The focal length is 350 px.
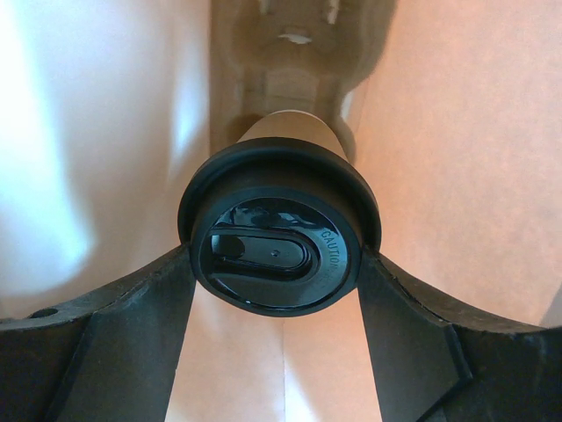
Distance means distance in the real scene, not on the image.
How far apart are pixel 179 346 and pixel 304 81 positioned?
0.17 meters

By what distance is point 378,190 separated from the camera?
24.8 cm

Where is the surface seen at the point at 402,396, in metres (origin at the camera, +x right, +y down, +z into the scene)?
(0.030, 0.049, 0.089)

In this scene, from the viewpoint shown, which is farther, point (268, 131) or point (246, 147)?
point (268, 131)

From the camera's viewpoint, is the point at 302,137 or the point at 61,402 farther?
the point at 302,137

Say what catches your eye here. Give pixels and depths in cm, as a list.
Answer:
- coffee [277, 233]: 13.1 cm

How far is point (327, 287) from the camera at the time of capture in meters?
0.14

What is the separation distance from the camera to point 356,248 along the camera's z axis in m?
0.13

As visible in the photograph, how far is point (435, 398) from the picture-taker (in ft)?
0.23

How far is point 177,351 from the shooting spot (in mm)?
125

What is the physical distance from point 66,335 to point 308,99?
19.3 centimetres

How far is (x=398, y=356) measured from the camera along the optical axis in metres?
0.09

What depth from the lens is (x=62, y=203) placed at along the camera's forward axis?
22.7 centimetres

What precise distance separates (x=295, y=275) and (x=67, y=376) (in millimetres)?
91

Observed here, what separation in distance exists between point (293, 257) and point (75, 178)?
0.558 feet

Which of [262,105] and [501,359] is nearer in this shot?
[501,359]

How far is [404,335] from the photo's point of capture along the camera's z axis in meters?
0.09

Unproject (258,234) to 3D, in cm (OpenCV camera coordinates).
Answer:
(-1.1, 0.9, 13.1)
